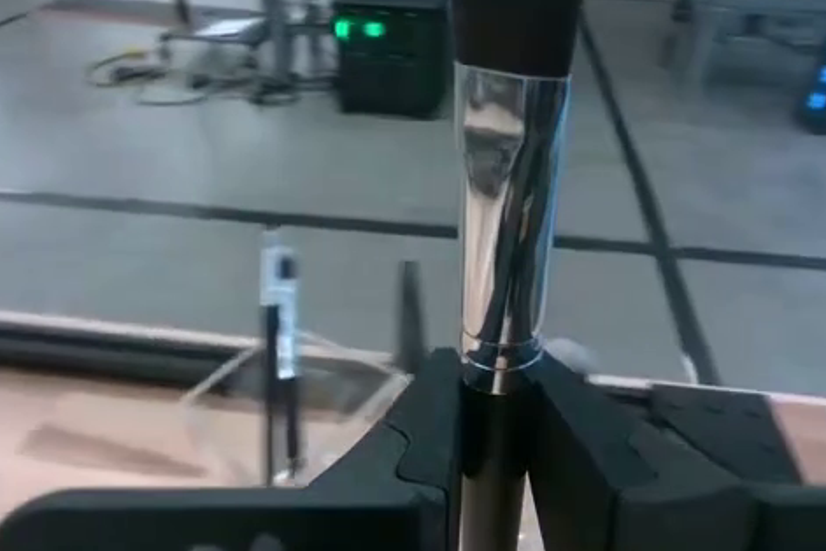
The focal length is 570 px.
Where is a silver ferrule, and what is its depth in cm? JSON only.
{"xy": [511, 107], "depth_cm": 7.1}
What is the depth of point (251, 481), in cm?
27.0
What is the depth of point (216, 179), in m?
2.14
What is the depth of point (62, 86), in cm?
273.6
